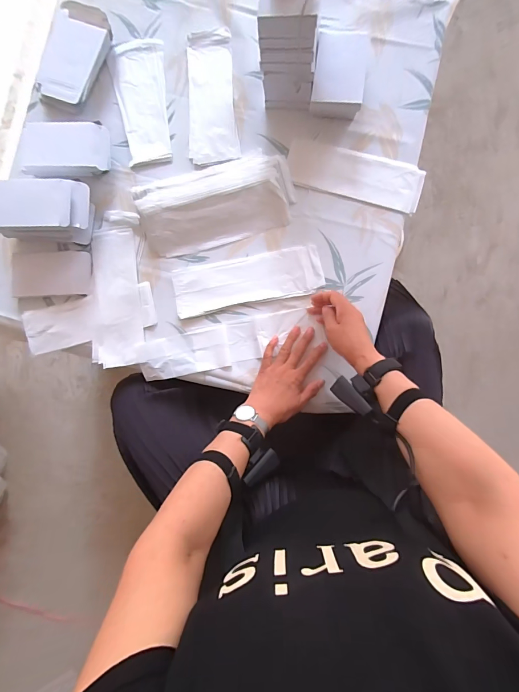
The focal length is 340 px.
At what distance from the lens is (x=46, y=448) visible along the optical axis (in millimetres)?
1169

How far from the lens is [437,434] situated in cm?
38.9

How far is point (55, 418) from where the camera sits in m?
1.161

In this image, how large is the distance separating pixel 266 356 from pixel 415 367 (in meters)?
0.256

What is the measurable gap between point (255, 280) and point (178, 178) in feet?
0.777

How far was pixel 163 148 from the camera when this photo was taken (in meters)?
0.667

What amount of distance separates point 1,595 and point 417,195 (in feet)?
5.632

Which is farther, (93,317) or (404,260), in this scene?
(404,260)

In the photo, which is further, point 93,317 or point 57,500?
point 57,500

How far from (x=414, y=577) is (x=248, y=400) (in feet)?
1.144

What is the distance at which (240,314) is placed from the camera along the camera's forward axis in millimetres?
636

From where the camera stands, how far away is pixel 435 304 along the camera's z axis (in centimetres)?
108.4

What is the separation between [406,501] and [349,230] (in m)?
0.464

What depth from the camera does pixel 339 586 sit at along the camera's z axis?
0.872ft

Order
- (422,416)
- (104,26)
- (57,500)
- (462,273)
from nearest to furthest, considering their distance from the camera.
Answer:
1. (422,416)
2. (104,26)
3. (462,273)
4. (57,500)

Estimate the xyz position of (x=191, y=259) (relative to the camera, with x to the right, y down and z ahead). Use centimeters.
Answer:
(-13.0, -16.5, 64.1)

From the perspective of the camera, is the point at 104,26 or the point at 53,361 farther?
the point at 53,361

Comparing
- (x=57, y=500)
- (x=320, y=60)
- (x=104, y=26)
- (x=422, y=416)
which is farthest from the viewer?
(x=57, y=500)

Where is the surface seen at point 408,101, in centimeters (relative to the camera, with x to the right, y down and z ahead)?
(28.2, -46.6, 63.9)

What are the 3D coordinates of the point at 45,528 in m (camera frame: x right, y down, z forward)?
(-0.761, 0.652, 1.199)

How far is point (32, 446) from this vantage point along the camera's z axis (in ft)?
3.844

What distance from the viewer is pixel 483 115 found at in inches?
44.19

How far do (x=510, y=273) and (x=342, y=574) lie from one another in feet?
3.737
